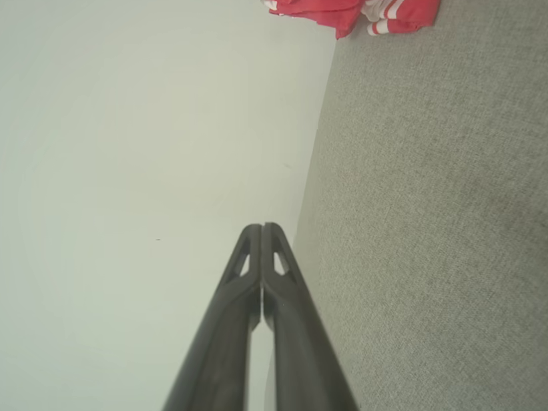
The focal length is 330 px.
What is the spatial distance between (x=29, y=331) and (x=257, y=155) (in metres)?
0.608

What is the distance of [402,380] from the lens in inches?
7.86

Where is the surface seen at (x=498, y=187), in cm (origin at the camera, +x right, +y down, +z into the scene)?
(10.4, -0.9, 15.2)

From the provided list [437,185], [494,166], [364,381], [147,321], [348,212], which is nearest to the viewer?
[494,166]

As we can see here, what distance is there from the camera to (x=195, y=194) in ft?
2.163

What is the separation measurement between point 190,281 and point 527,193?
0.688m

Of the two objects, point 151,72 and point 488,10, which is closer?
point 488,10

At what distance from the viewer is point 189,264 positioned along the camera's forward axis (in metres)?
0.716

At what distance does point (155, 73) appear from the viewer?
1.883 ft

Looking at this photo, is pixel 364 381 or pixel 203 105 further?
pixel 203 105

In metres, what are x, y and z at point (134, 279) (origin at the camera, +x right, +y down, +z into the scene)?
(-0.310, 0.163, 0.719)

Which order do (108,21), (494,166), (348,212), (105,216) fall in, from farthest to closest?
(105,216)
(108,21)
(348,212)
(494,166)

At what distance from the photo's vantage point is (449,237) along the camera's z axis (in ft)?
0.579

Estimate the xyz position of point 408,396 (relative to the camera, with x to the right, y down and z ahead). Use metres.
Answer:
(0.082, 0.117, 0.192)

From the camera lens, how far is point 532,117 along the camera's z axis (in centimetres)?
14.0

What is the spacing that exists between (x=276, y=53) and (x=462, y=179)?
0.478 m

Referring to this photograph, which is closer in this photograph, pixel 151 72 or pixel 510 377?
pixel 510 377

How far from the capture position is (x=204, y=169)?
2.105 feet

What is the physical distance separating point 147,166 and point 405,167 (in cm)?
52.7

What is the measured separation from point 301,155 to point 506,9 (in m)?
0.487

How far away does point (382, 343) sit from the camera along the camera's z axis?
22.4 cm

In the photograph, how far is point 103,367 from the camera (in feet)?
2.528

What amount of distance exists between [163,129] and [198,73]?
119 millimetres
